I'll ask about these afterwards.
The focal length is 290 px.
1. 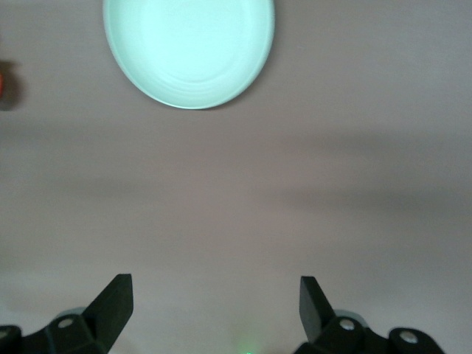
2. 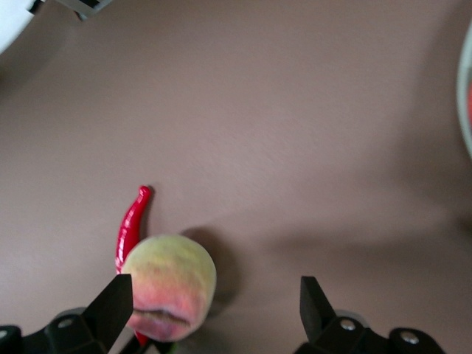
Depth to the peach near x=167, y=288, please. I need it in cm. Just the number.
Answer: 21
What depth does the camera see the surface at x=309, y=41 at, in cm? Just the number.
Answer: 22
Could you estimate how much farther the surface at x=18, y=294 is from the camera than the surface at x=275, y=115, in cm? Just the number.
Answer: 12
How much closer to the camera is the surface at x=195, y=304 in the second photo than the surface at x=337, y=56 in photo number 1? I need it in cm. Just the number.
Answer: 19
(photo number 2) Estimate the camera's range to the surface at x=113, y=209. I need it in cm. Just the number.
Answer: 30
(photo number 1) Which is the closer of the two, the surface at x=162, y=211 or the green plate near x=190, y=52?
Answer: green plate near x=190, y=52
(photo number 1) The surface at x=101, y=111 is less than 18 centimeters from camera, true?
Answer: No
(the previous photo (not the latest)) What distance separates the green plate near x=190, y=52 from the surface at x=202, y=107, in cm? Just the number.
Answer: 8
